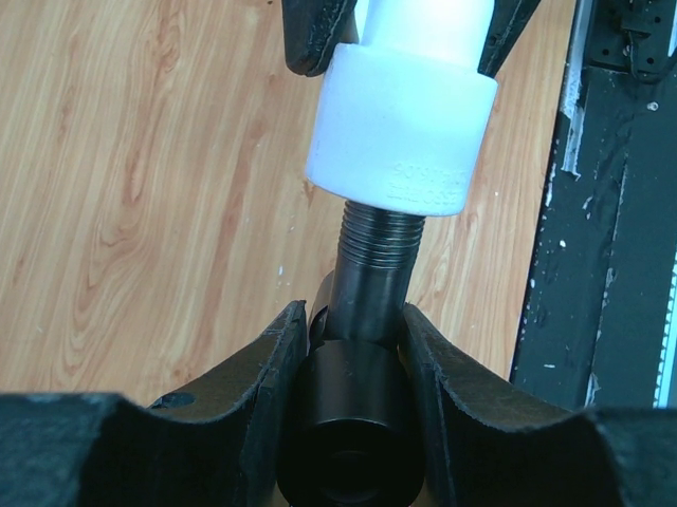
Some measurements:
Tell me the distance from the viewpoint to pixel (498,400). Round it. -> 7 cm
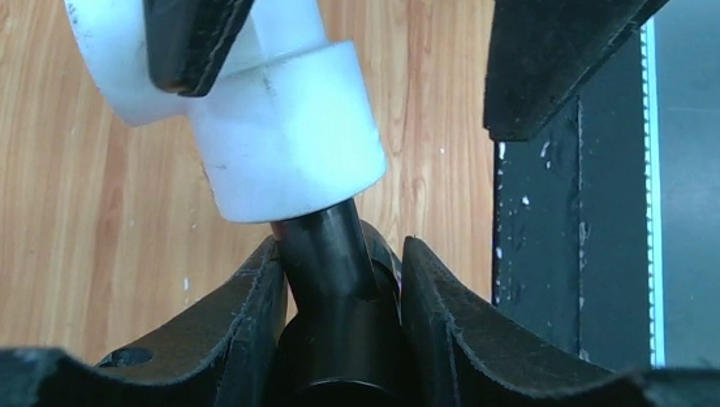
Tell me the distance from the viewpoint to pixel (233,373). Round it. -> 8 cm
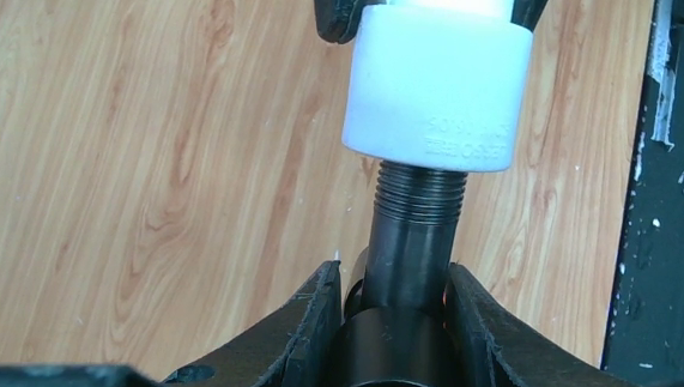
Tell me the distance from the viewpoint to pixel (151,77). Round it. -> 48 cm
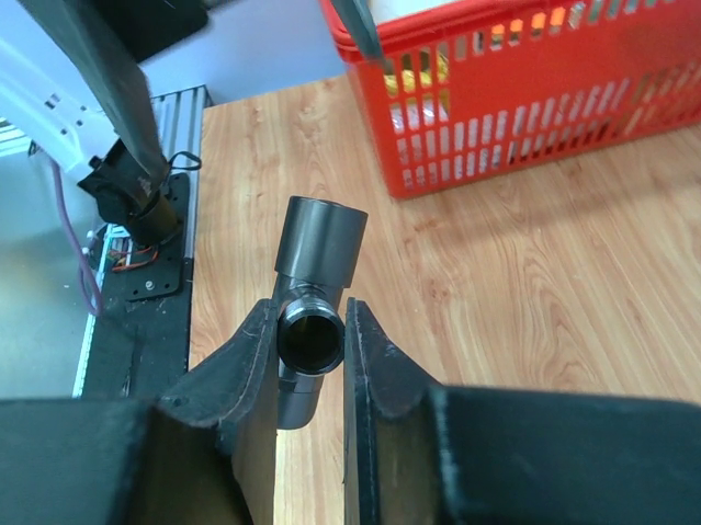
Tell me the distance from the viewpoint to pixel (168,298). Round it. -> 54 cm
